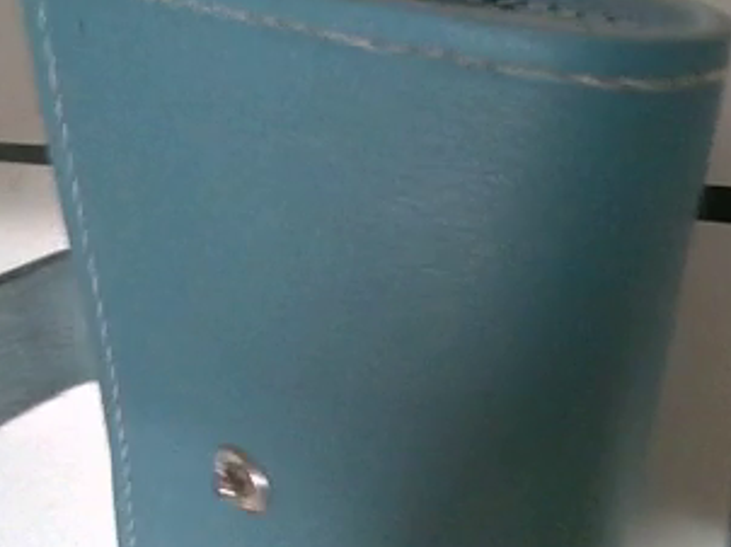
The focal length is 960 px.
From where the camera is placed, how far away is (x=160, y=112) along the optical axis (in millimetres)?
93

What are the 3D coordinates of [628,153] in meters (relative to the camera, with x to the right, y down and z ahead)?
(0.019, -0.008, 0.069)

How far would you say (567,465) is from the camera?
8.0cm

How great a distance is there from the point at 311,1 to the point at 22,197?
5.39 inches

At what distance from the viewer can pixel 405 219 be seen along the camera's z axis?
79 millimetres

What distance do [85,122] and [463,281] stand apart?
4.5 centimetres

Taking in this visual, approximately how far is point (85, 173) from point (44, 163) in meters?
0.10

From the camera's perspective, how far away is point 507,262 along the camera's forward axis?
0.07m

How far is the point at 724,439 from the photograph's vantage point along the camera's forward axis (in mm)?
110

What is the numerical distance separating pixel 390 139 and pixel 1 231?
15.2cm

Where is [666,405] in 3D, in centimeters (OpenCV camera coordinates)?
(3.7, 1.6, 11.4)

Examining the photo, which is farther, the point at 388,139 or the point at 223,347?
the point at 223,347

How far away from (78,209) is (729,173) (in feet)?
0.23

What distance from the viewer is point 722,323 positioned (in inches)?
4.29

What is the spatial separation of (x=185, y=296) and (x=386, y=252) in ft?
0.09

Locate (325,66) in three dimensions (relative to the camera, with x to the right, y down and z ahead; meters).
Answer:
(-0.003, -0.016, 0.079)

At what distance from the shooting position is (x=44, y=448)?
0.21 metres

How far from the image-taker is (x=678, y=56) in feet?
0.22

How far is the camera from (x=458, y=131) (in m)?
0.07
